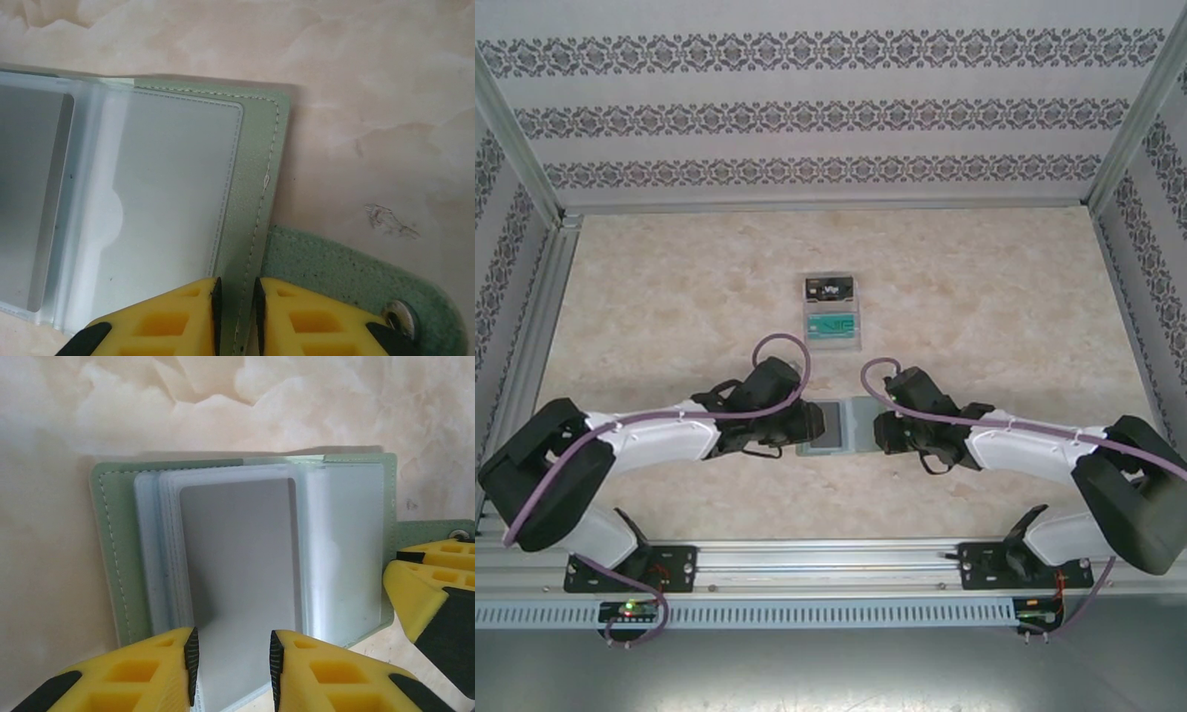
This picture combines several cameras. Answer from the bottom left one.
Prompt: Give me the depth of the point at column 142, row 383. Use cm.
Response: About 9.8 cm.

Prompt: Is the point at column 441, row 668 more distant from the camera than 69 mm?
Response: Yes.

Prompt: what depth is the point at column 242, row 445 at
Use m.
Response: About 0.121 m.

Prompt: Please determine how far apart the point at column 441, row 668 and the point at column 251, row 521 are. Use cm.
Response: About 12.0 cm.

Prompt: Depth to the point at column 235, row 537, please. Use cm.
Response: About 10.9 cm.

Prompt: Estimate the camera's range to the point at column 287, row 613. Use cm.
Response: About 12.9 cm.

